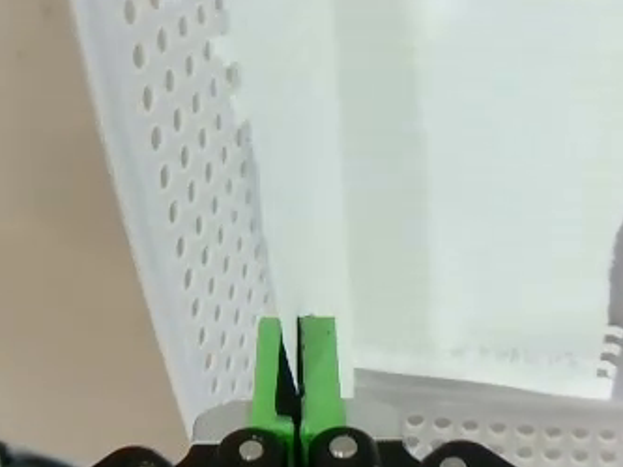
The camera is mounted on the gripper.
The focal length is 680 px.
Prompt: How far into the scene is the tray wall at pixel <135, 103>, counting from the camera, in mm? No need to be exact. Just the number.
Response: 169

